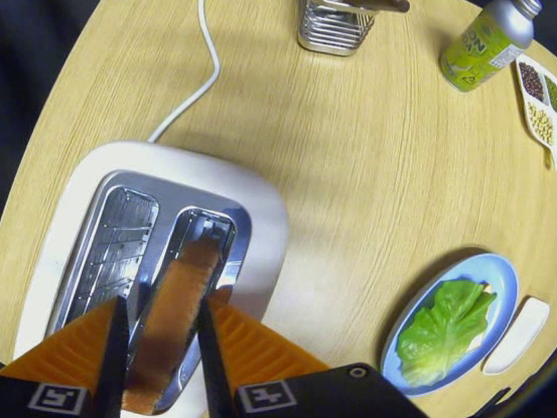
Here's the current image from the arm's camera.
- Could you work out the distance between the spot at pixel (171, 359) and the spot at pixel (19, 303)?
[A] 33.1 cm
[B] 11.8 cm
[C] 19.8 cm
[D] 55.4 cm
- A
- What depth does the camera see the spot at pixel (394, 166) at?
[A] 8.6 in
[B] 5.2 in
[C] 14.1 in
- C
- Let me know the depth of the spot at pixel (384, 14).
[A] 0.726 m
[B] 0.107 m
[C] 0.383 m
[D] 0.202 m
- C
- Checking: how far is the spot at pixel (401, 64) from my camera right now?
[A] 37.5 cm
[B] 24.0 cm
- A
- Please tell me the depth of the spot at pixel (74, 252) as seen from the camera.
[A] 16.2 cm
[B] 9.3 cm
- A
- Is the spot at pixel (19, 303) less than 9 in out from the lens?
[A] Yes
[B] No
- B
